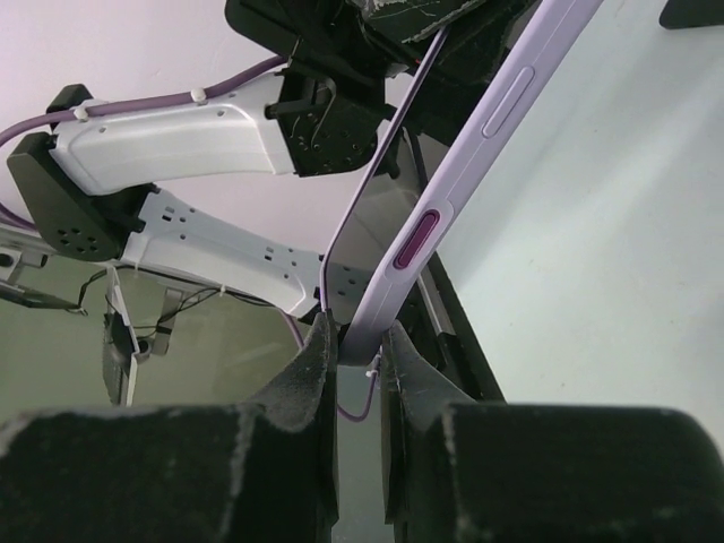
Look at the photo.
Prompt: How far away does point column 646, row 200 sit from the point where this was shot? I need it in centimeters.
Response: Close to 31.2 cm.

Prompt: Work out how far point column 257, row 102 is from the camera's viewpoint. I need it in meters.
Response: Depth: 0.300 m.

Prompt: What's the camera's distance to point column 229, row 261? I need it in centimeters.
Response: Roughly 44.6 cm.

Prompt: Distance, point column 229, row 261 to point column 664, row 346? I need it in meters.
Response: I'd say 0.372 m.

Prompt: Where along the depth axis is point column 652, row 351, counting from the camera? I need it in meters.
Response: 0.278 m from the camera.

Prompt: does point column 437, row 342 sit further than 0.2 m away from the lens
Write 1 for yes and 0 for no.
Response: 1

